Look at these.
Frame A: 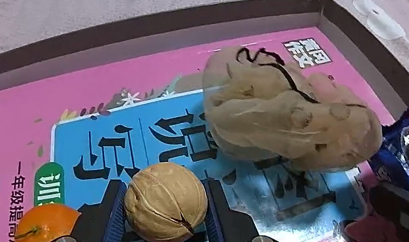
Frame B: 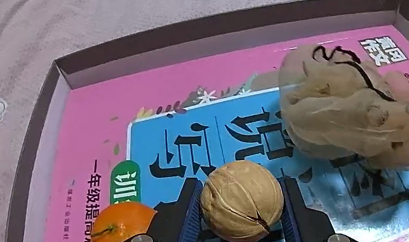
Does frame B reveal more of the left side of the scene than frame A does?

yes

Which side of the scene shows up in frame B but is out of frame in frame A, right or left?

left

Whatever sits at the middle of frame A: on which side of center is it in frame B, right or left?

right

